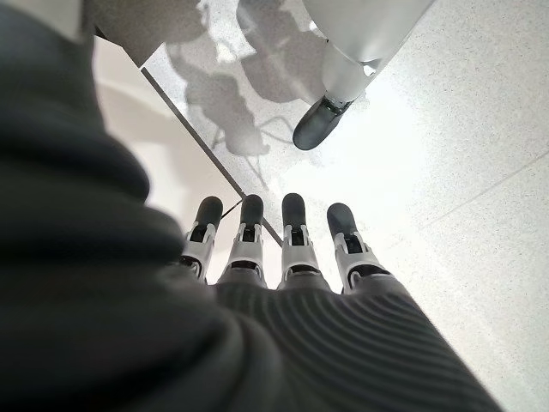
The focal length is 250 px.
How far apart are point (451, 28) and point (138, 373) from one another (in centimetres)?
67.1

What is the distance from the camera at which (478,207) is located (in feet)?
1.701

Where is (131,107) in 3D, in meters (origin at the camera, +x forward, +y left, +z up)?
(0.407, 0.192, 0.158)

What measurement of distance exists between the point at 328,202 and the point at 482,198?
304 millimetres

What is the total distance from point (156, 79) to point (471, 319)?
0.882m

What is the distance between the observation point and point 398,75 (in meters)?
0.496

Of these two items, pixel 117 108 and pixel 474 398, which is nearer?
pixel 474 398

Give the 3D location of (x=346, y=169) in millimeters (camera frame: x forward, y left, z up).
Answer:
(552, -206, 81)

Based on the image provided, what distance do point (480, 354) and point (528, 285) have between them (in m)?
0.181

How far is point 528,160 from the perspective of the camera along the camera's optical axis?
0.480 meters

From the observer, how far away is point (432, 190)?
52.9 centimetres

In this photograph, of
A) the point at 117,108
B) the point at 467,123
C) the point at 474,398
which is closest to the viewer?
the point at 474,398

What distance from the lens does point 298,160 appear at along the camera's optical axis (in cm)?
56.6

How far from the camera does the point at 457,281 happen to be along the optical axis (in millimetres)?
550

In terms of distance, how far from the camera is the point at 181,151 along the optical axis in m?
0.445

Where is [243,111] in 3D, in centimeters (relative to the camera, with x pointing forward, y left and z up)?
(56.3, 1.9, 21.2)

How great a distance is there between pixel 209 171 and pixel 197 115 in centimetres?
17.8

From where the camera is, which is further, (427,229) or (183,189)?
(427,229)

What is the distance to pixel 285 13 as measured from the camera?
1.665ft

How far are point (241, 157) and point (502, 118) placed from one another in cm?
51.6

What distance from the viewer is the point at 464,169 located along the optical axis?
1.669 feet

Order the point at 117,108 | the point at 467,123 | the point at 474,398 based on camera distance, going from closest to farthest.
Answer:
the point at 474,398 < the point at 117,108 < the point at 467,123

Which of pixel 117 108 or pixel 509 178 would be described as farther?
pixel 509 178
